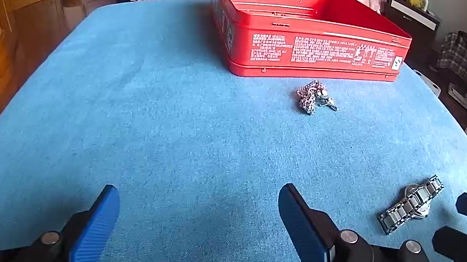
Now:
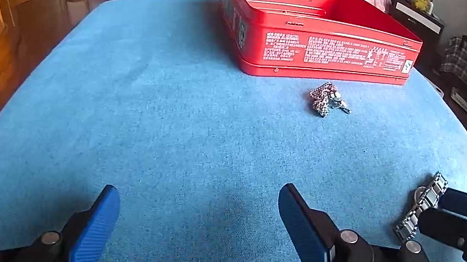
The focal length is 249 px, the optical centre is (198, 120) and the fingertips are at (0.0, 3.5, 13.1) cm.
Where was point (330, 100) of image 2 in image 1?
[317, 98]
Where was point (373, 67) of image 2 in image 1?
[361, 64]
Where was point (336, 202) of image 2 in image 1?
[321, 196]
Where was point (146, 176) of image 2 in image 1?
[137, 174]
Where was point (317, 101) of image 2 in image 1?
[304, 99]
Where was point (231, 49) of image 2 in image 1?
[221, 51]
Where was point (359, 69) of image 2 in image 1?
[347, 67]
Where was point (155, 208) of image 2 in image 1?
[145, 204]
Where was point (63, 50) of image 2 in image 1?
[60, 55]
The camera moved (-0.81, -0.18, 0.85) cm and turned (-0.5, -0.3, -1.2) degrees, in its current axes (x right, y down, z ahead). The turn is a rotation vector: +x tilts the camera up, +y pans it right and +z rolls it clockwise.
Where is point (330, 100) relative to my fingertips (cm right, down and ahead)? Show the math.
In image 1: (317, 98)
Lens distortion: too large to triangulate
Estimated depth: about 21.0 cm
Right of the camera: about 12.4 cm
Down from the camera: about -1.9 cm
Offset = (right, down, depth) - fingertips = (12.4, -1.9, 21.0) - (0.0, 3.5, 13.1) = (12.4, -5.4, 7.9) cm
Is that point where the fingertips would close? no
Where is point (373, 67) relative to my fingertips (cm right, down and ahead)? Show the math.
In image 1: (361, 64)
Lens distortion: too large to triangulate
Estimated depth: about 23.3 cm
Right of the camera: about 20.4 cm
Down from the camera: about -6.3 cm
Offset = (right, down, depth) - fingertips = (20.4, -6.3, 23.3) - (0.0, 3.5, 13.1) = (20.4, -9.8, 10.2) cm
Is that point where the fingertips would close? no
